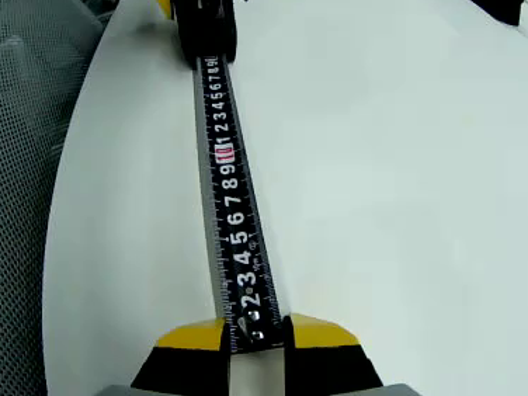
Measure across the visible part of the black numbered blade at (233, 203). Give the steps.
True size ≈ 2.4 cm
Endpoints: (207, 209), (254, 199)
Size in the image = sqrt((254 - 207)^2 + (209 - 199)^2) = 48 px
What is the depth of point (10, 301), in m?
0.125
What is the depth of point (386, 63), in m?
0.225
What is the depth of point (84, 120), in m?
0.205
